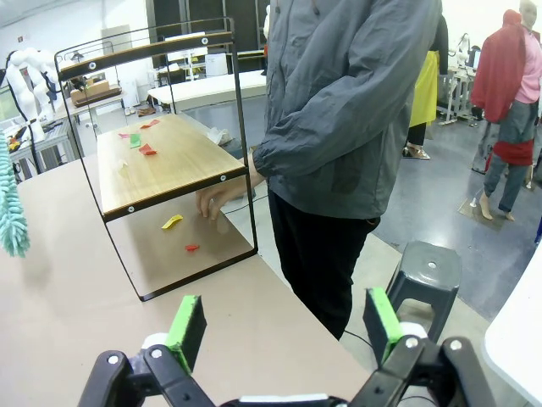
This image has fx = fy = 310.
The scene depth at the spot at pixel x=140, y=146 is 20.8 inches.
The spot at pixel x=246, y=231 appears at a camera distance of 79.5 inches.
As the crow flies, the spot at pixel x=140, y=146 to the spot at pixel x=483, y=347 is 25.8 inches.
Along the camera's viewing axis, the spot at pixel x=483, y=347 is 12.5 inches out.
Out of the spot at pixel x=69, y=38 and the spot at pixel x=223, y=394, the one further from the camera is the spot at pixel x=69, y=38.
The spot at pixel x=110, y=57 has a depth from the camera of 10.2 inches.
From where the picture was taken, the spot at pixel x=291, y=384 is about 12.4 inches away.
Measured point to point, the spot at pixel x=246, y=231 and the spot at pixel x=69, y=38 are 213.6 inches apart.
